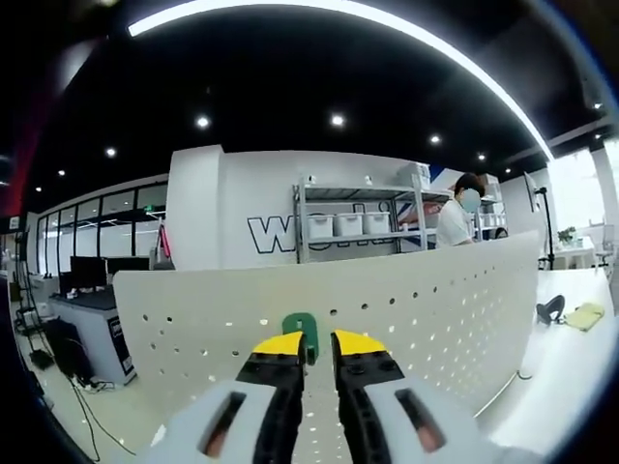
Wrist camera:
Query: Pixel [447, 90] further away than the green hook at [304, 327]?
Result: Yes.
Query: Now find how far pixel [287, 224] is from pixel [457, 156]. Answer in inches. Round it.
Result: 150
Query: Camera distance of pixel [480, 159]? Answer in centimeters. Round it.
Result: 336
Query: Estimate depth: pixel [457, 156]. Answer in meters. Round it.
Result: 3.32
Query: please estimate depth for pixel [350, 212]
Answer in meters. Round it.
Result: 2.80
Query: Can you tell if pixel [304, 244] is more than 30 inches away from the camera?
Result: Yes.
